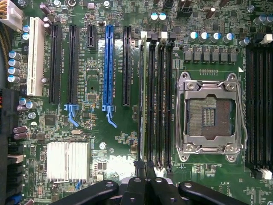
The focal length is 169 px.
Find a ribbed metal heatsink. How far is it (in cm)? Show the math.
Location: (68, 161)
Opposite edges: (47, 162), (89, 162)
Size in the image = 89 - 47 = 42 px
Real size ≈ 4.6 cm
Depth = focal length · real size / size in the image = 169 · 4.6 / 42 = 18.5 cm
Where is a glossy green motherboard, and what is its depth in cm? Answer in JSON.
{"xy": [94, 128], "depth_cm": 19.6}
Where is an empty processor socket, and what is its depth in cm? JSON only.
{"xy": [209, 115], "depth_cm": 19.5}
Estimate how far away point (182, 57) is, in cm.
19.9
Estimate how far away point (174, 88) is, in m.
0.197
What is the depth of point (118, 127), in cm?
19.6
